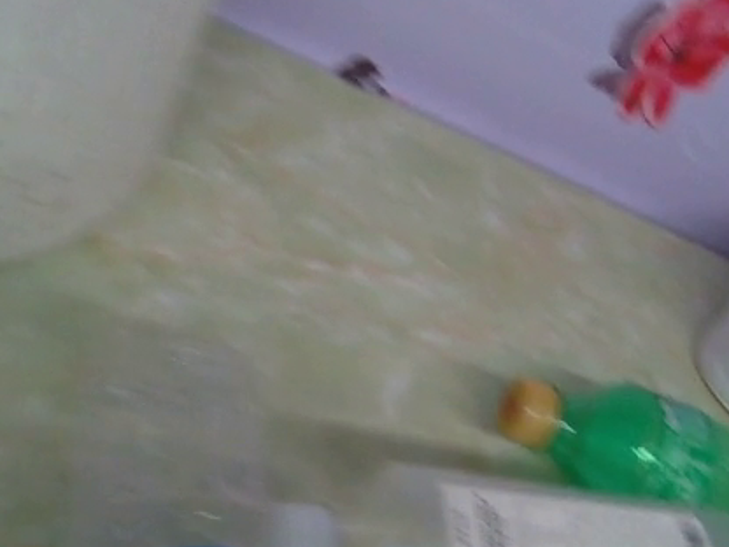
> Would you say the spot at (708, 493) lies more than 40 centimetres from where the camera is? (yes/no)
no
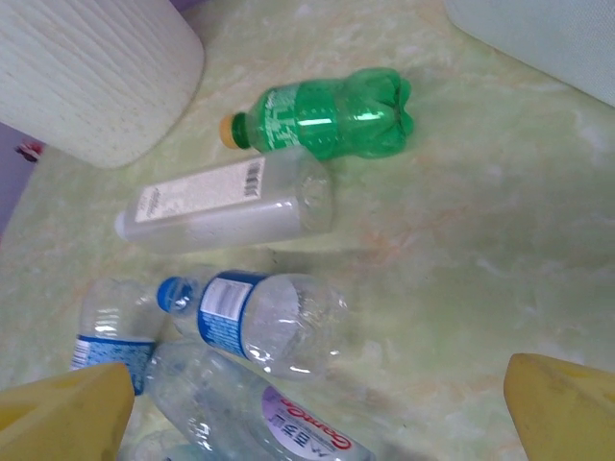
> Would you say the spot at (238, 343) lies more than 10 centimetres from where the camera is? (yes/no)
yes
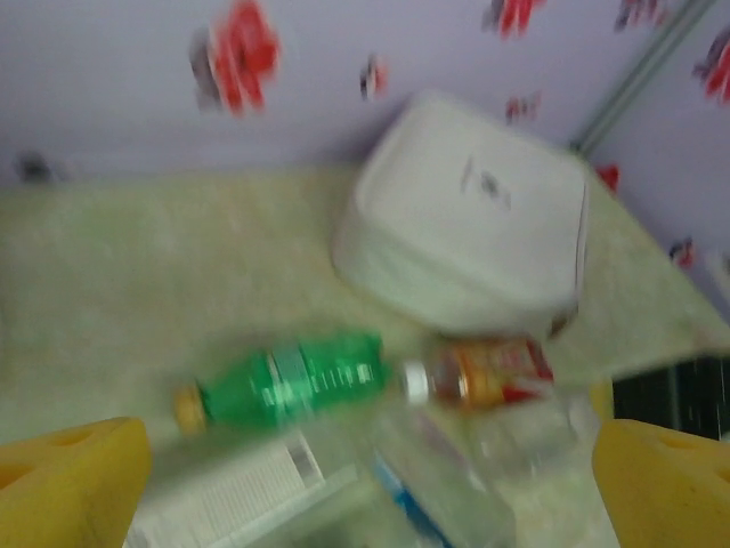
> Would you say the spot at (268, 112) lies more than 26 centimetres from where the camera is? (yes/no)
yes
